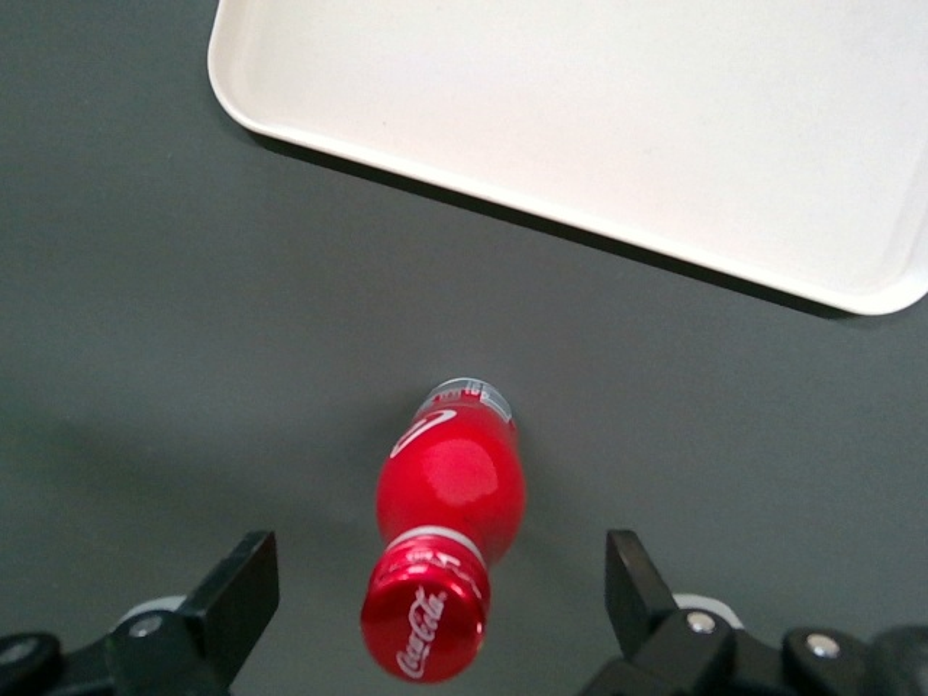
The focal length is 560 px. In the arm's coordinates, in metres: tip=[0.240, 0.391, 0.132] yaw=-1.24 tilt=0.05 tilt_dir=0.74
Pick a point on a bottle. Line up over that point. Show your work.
Bottle: pixel (453, 485)
Going straight down, the gripper lands at: (435, 540)
Offset right in the picture ≈ 0.005 m
Offset up in the picture ≈ 0.011 m
Picture right, in the arm's axes = (cos(yaw), sin(yaw)) = (cos(-1.24), sin(-1.24)) = (0.325, -0.946)
Picture up, in the arm's axes = (-sin(yaw), cos(yaw)) = (0.946, 0.325)
Move = offset right × picture right + offset up × picture up = 0.005 × (0.325, -0.946) + 0.011 × (0.946, 0.325) = (0.012, -0.001) m
New position = tip + move = (0.240, 0.391) + (0.012, -0.001) = (0.252, 0.390) m
Distance to move = √(0.012² + (-0.001)²) = 0.012 m
Lined up to begin with (within 0.02 m)? 0.012 < 0.02, so yes
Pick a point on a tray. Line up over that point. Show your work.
Tray: pixel (740, 138)
Going straight down, the gripper lands at: (435, 540)
Offset right in the picture ≈ 0.147 m
Offset up in the picture ≈ 0.147 m
Picture right, in the arm's axes = (cos(yaw), sin(yaw)) = (cos(-1.24), sin(-1.24)) = (0.325, -0.946)
Picture up, in the arm's axes = (-sin(yaw), cos(yaw)) = (0.946, 0.325)
Move = offset right × picture right + offset up × picture up = 0.147 × (0.325, -0.946) + 0.147 × (0.946, 0.325) = (0.187, -0.091) m
New position = tip + move = (0.240, 0.391) + (0.187, -0.091) = (0.427, 0.300) m
Distance to move = √(0.187² + (-0.091)²) = 0.208 m
Lined up to begin with (within 0.02 m)? 0.208 ≥ 0.02, so no
